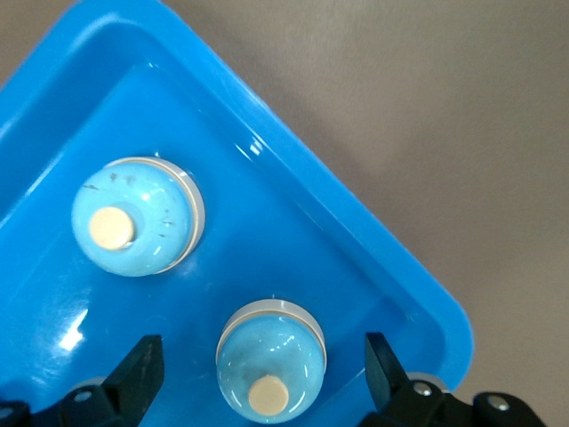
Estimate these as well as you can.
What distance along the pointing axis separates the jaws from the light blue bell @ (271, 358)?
Around 0.3 inches forward.
